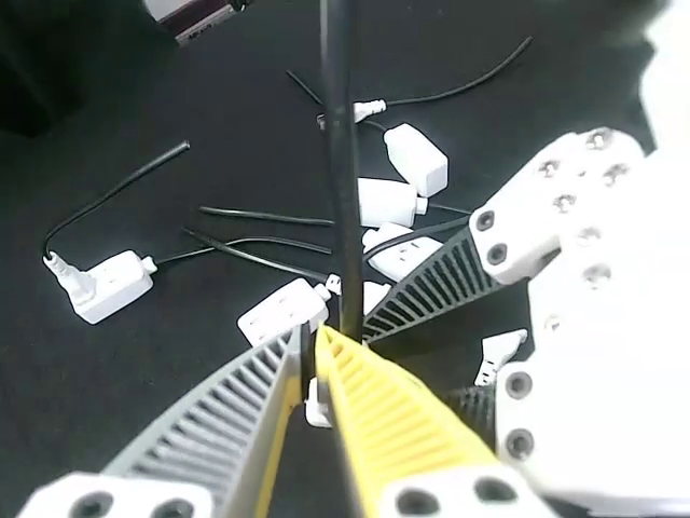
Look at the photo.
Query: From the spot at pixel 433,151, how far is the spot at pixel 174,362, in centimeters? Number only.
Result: 20.9
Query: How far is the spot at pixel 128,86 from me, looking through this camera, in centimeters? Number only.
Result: 42.6
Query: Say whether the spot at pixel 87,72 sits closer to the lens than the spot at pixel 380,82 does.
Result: No
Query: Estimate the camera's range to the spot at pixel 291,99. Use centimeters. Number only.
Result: 38.6
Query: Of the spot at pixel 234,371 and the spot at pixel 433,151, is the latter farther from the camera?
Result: Yes
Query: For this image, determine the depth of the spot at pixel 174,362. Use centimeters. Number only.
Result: 30.4
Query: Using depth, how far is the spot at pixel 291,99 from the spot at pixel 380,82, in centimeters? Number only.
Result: 7.0
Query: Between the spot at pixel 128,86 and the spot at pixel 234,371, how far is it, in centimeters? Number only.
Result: 39.7
